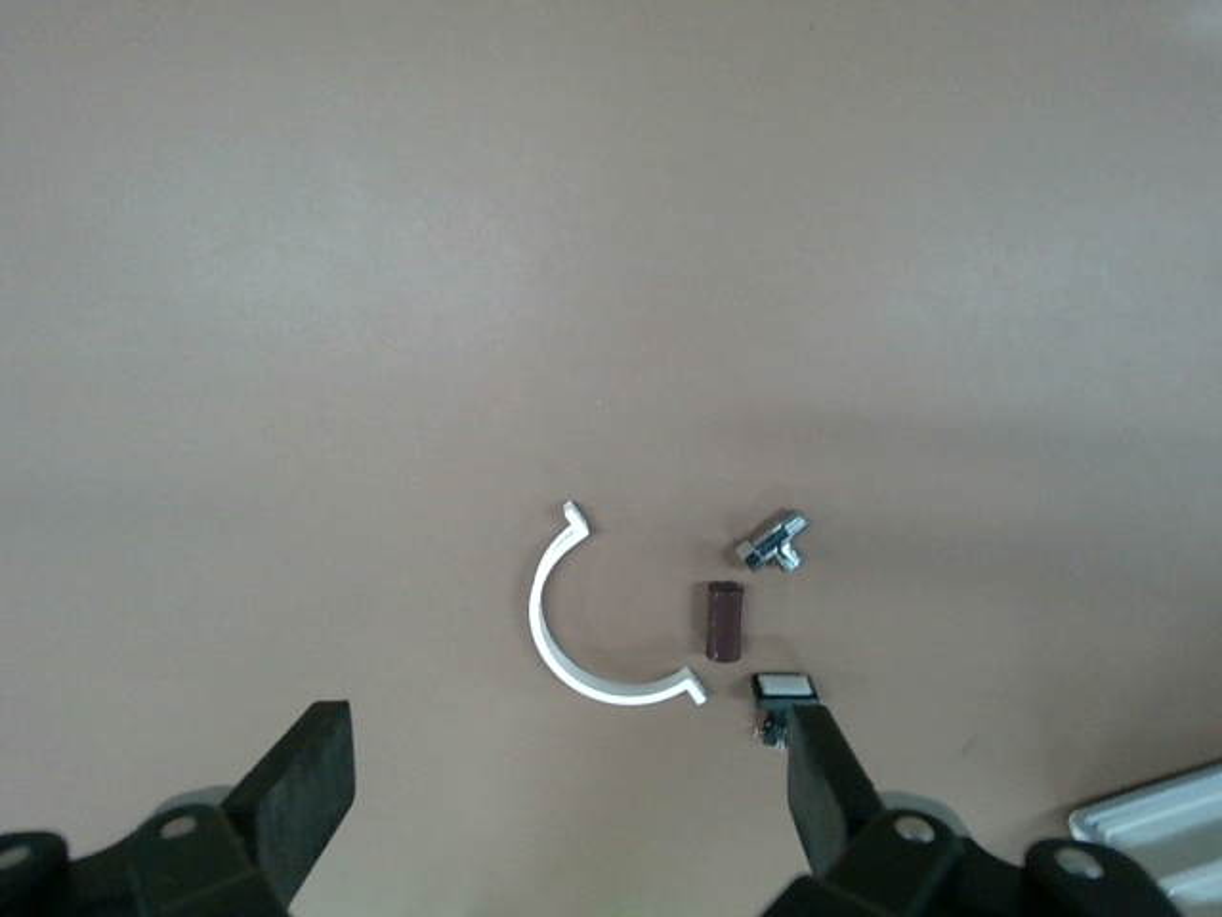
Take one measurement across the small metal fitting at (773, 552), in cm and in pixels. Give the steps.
Physical size ≈ 5.7 cm
Opposite edges: (751, 569), (807, 526)
Apparent size = √((807 - 751)² + (569 - 526)²) = 71 px
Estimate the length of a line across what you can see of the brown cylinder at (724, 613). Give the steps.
Physical size ≈ 6.7 cm
Opposite edges: (721, 662), (726, 582)
Apparent size = √((726 - 721)² + (662 - 582)²) = 80 px
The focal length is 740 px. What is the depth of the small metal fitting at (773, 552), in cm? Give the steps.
Distance from the camera = focal length · physical size / apparent size = 740 · 5.7 / 71 = 59.4 cm
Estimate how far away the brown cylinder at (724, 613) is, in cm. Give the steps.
Distance from the camera = focal length · physical size / apparent size = 740 · 6.7 / 80 = 62.0 cm
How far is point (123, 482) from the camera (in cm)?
59.8
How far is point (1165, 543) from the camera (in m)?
0.61
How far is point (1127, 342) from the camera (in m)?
0.59
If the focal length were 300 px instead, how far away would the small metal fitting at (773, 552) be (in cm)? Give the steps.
Distance from the camera = focal length · physical size / apparent size = 300 · 5.7 / 71 = 24.1 cm
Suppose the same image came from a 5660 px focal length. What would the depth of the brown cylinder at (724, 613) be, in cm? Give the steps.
Distance from the camera = focal length · physical size / apparent size = 5660 · 6.7 / 80 = 474.0 cm
